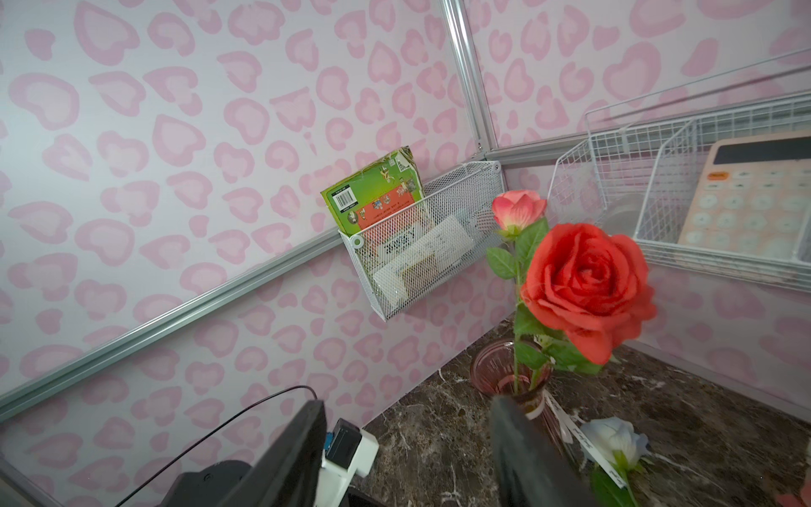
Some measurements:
### Along the gripper frame's vertical axis, how far is the pale blue-white rose near 612,435 from where the gripper points (cm)? Tell me briefly.
Target offset 28.9 centimetres down.

### how far is the pale blue-white rose near 612,435 in front of gripper along the direction its pointing
(Unit: cm) Tell me briefly.
Looks like 18.1 centimetres.

### Quick one: lateral offset from the jaws to the pale blue-white rose near 612,435 (cm)? Tell me briefly.
28.3 centimetres to the right, more or less.

